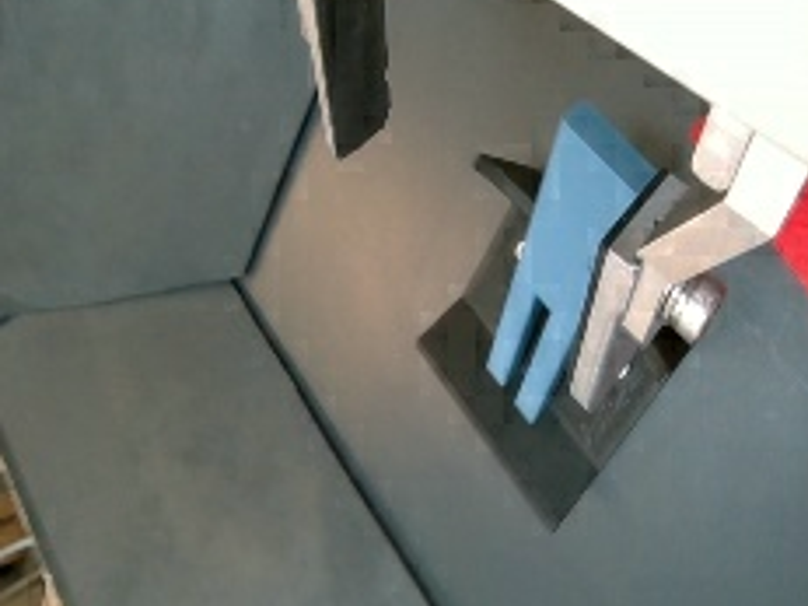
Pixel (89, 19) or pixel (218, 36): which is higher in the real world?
Pixel (89, 19).
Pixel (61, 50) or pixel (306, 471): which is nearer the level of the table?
Pixel (306, 471).
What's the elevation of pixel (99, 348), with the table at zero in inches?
3.3 in.
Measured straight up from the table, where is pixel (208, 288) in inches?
0.7 in.
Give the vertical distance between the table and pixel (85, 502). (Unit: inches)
4.9 in.
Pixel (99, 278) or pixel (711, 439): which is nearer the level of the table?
Pixel (711, 439).
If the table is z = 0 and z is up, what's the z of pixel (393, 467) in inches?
0.0 in.
